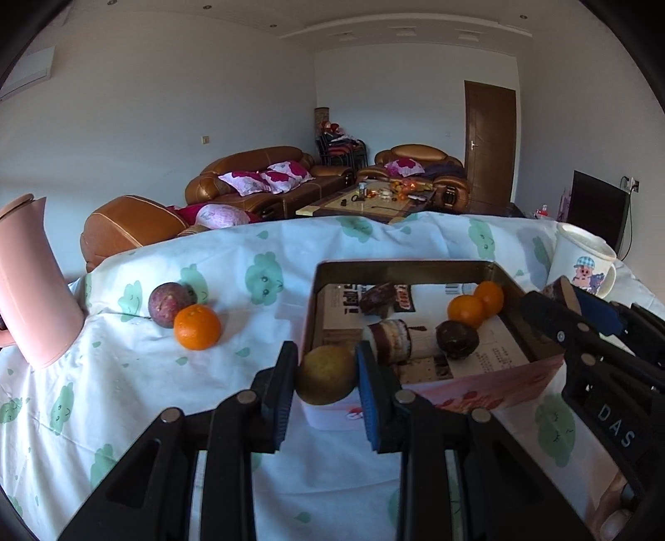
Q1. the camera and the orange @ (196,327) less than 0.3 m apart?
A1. yes

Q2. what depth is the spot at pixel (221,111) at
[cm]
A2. 228.1

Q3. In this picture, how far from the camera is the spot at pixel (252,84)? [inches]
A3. 98.3

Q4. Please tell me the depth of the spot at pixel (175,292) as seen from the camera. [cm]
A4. 23.0

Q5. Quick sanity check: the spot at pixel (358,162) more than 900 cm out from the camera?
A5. no

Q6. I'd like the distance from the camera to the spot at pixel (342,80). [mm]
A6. 3399

